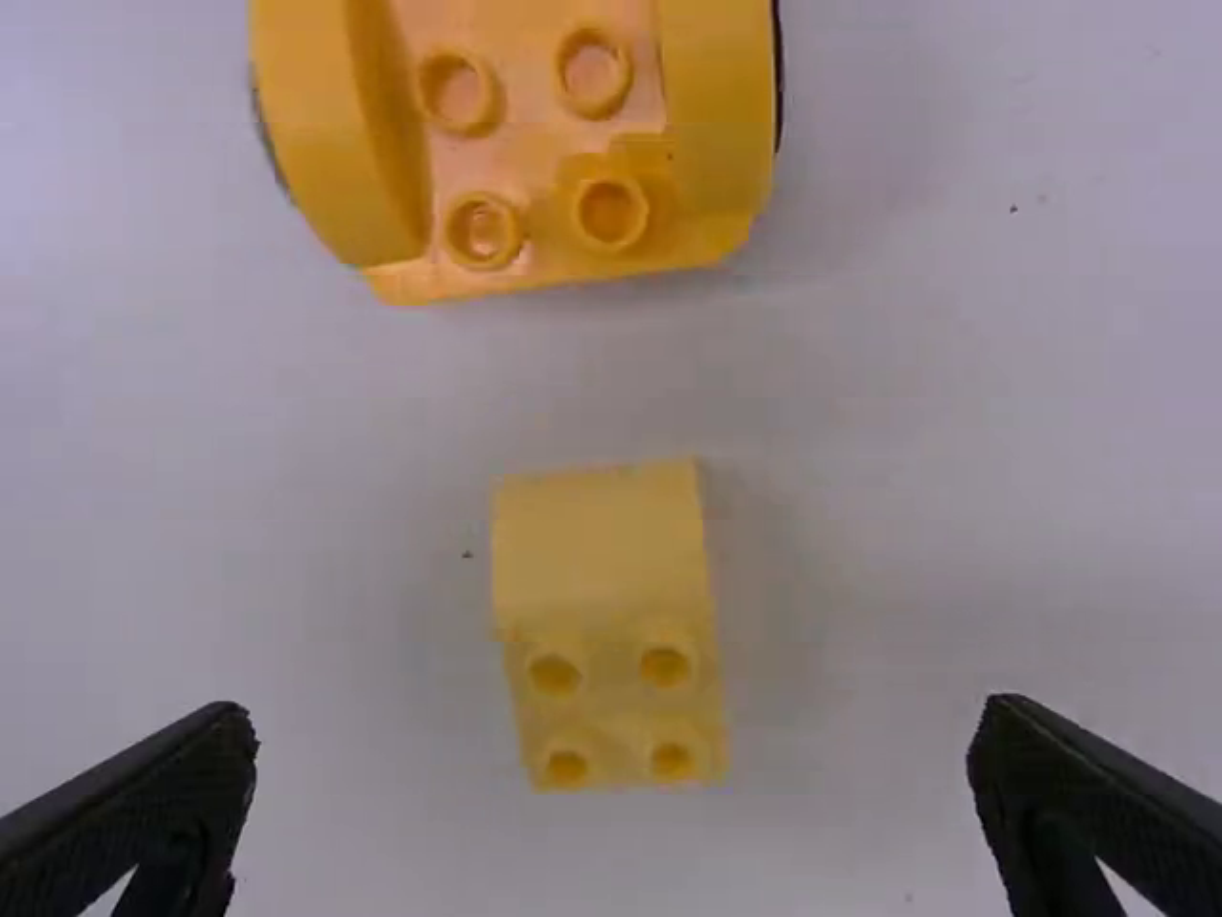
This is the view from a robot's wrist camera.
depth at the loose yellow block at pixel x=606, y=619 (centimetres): 10.9
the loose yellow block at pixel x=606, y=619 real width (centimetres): 3.2
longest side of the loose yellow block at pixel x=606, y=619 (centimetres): 5.0
